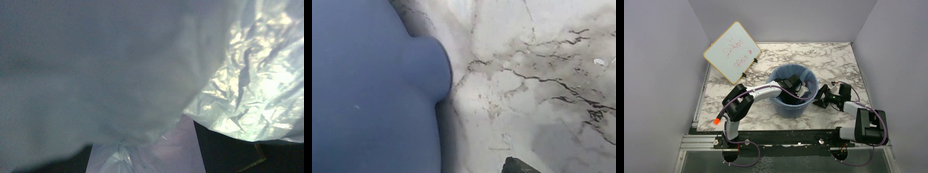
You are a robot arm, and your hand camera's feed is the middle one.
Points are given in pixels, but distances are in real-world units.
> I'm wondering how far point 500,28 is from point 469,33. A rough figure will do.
2 centimeters
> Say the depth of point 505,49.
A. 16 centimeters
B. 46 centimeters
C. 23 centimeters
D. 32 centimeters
A.
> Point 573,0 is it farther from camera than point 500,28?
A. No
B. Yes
A.
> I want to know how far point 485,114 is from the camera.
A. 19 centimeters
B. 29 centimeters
A.
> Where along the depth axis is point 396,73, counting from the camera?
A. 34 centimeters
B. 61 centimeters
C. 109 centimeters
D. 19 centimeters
D.
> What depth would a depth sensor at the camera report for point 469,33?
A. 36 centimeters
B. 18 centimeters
B.
